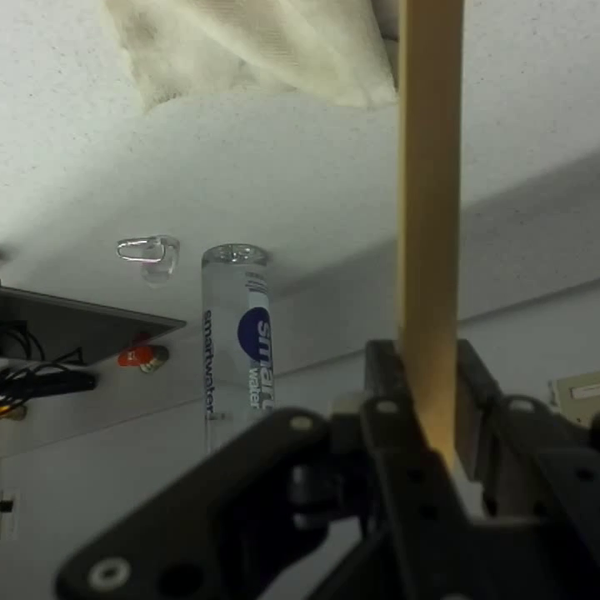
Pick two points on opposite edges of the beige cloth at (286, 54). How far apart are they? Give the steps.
True size ≈ 16.5 cm
Edges: (127, 54), (385, 54)
Size in the image = 385 - 127 = 258 px
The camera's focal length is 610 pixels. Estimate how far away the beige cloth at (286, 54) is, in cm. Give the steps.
Distance = focal length · true size / size in the image = 610 · 16.5 / 258 = 39.0 cm
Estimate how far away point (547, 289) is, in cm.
58.4
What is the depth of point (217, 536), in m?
0.093
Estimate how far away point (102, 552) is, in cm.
8.8
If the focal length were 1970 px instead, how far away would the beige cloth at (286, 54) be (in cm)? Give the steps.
Distance = focal length · true size / size in the image = 1970 · 16.5 / 258 = 126.0 cm
